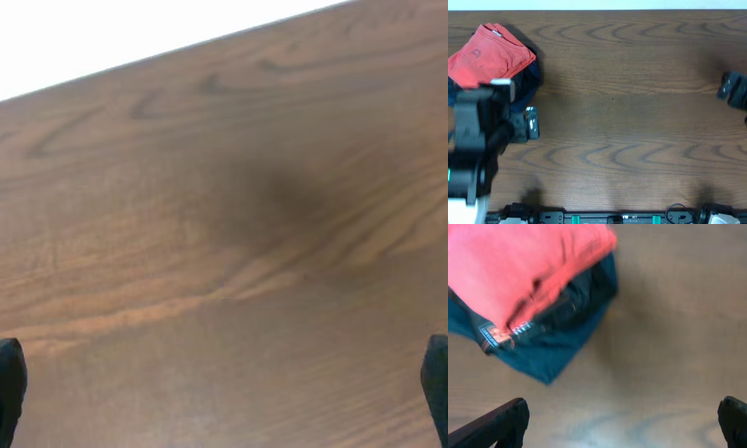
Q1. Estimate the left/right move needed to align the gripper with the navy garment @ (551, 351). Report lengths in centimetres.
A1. 11.5 to the left

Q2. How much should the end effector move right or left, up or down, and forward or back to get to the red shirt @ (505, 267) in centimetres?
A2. 14.5 to the left, then 4.0 up, then 18.6 forward

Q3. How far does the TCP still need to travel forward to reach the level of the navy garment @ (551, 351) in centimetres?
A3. 20.6

